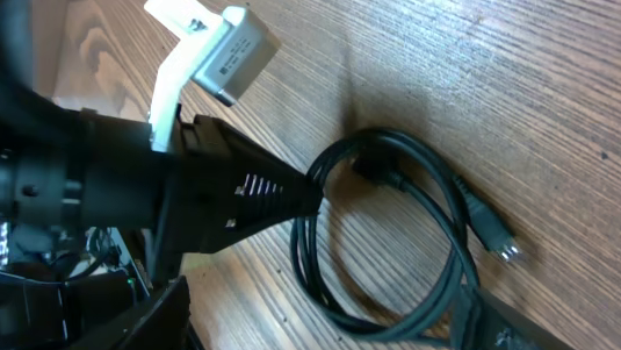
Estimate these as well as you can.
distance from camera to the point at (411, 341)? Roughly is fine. 214 millimetres
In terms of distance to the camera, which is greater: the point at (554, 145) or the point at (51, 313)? The point at (51, 313)
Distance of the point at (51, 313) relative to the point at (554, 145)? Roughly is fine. 408 millimetres
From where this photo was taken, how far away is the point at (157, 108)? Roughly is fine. 176 millimetres
